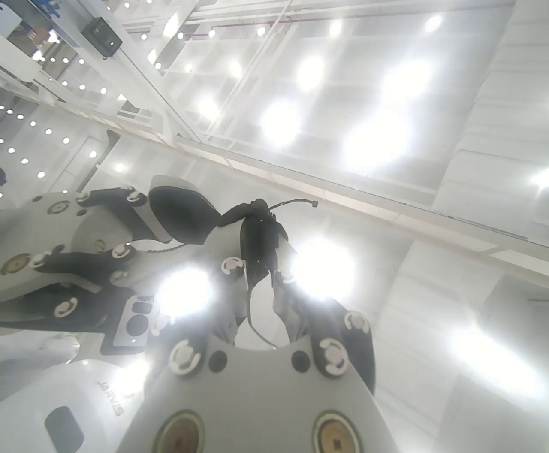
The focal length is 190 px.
What is the depth value of the surface at <88, 147>? Answer in a sentence.
=> The range from the camera to the surface at <88, 147> is 517 centimetres.
Give me the range from the camera to the surface at <420, 85>. Tell me briefly.
=> The surface at <420, 85> sits 281 centimetres from the camera.
For this image, is the surface at <140, 181> less than 820 centimetres away from the camera? Reply YES or NO.
=> YES
please estimate depth for the surface at <197, 81>
Tell me briefly.
=> The camera depth at the surface at <197, 81> is 456 centimetres.
Determine whether the surface at <421, 349> is positioned at a distance of less than 90 centimetres from the camera. Reply YES or NO.
=> NO
